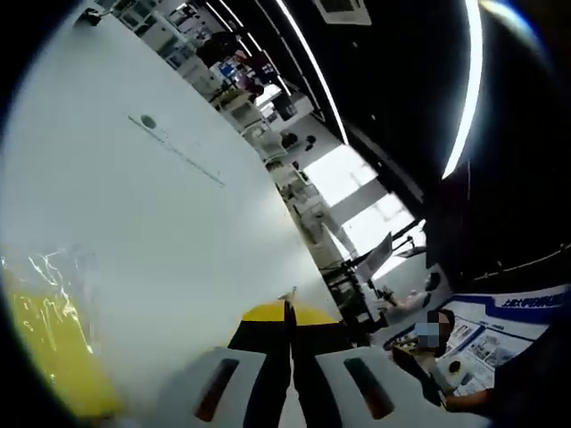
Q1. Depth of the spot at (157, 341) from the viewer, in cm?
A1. 10

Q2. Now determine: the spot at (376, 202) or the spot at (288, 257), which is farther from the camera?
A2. spot at (376, 202)

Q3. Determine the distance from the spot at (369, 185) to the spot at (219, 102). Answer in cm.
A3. 437

